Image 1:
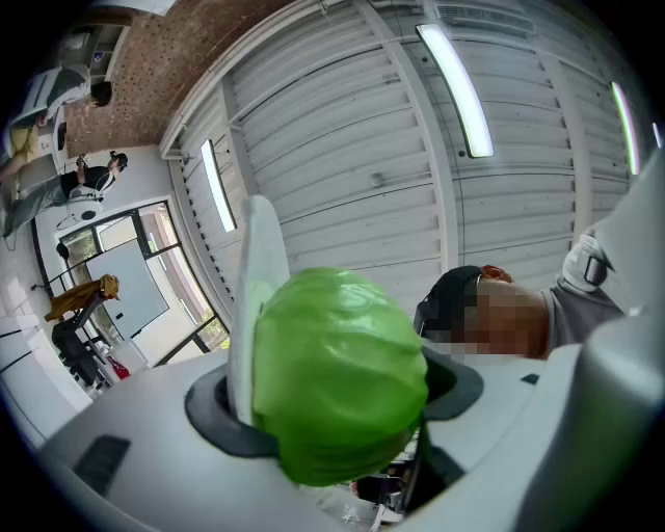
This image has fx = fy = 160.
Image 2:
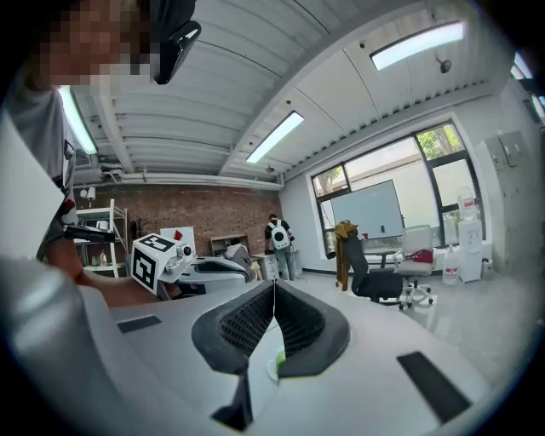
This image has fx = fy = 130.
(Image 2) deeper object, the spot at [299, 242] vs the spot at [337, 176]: the spot at [299, 242]
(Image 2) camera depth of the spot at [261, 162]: 9.3 feet
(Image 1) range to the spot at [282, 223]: 5.8 feet
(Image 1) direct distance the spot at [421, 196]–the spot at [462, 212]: 1.4 feet
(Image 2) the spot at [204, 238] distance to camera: 8.0 feet
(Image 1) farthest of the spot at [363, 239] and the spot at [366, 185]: the spot at [363, 239]
